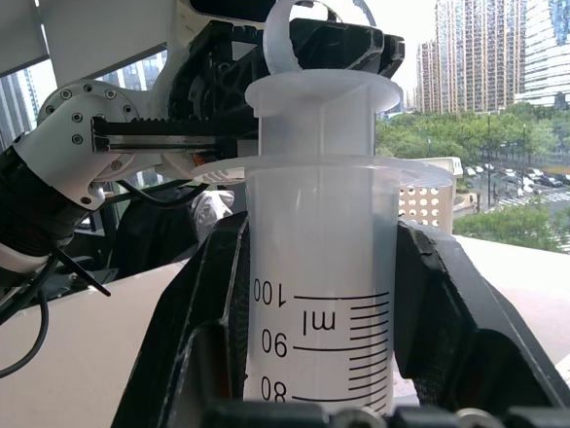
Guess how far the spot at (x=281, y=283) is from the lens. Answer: approximately 8.2 cm
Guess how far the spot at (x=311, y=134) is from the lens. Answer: approximately 8.3 cm
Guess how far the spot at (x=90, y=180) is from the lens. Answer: approximately 22.5 cm
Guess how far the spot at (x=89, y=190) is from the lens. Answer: approximately 23.0 cm
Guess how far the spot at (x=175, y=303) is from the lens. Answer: approximately 6.6 cm
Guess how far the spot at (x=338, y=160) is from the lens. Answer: approximately 7.9 cm
